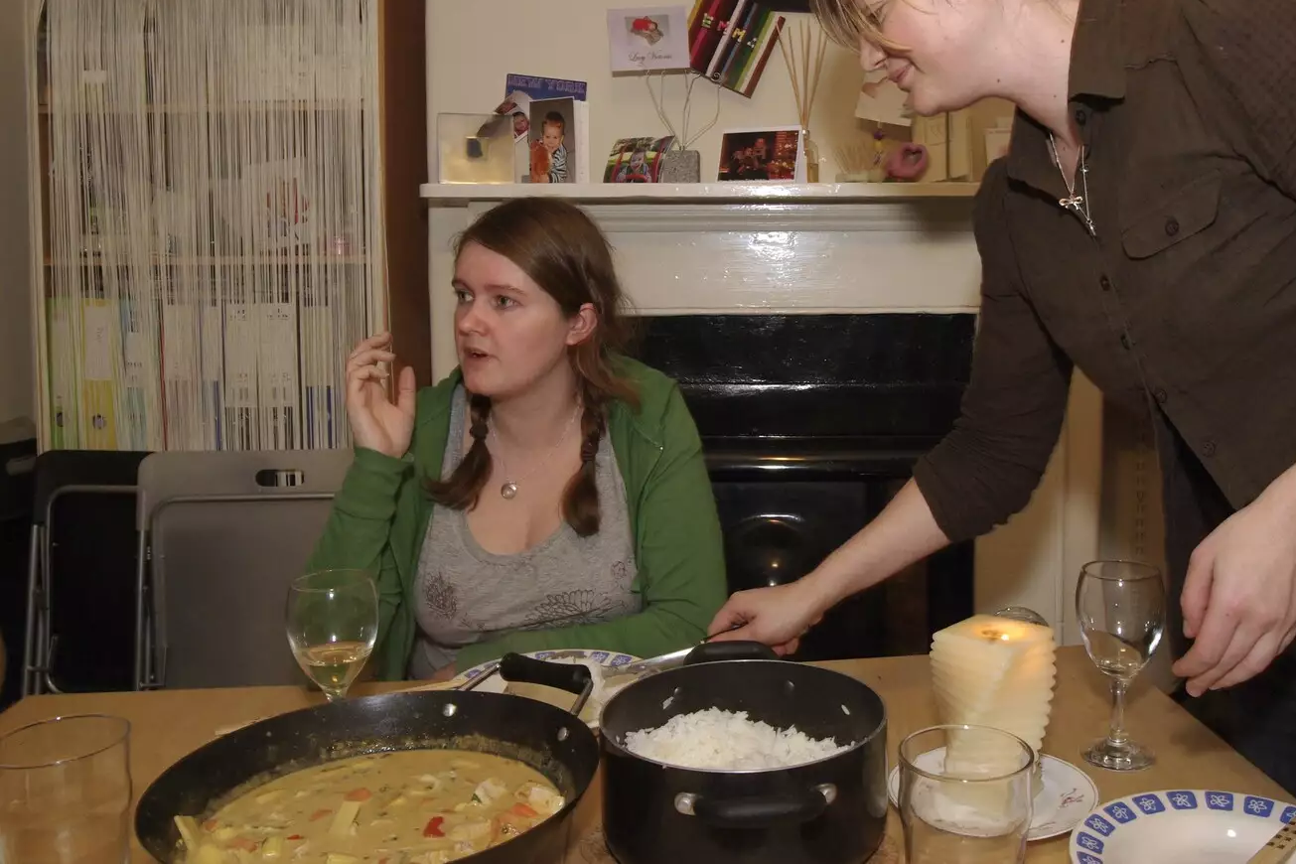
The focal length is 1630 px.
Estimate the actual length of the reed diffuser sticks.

about 0.23m

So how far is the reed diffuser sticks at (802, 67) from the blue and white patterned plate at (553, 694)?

about 1.62m

